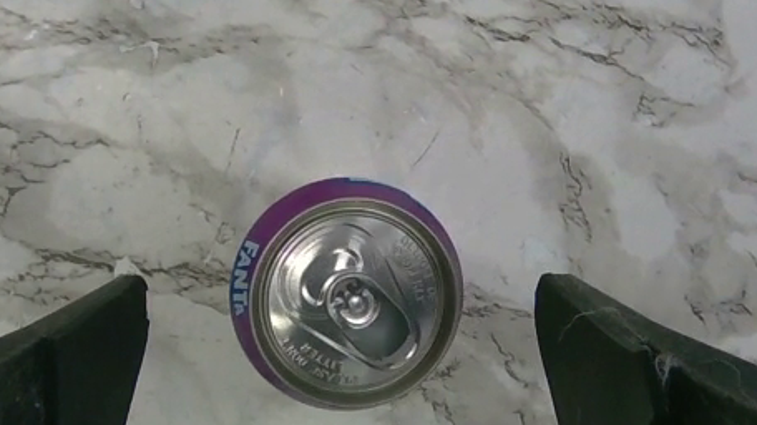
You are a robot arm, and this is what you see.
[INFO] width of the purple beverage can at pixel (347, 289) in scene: 2.4 in
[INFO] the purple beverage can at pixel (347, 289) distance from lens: 6.6 in
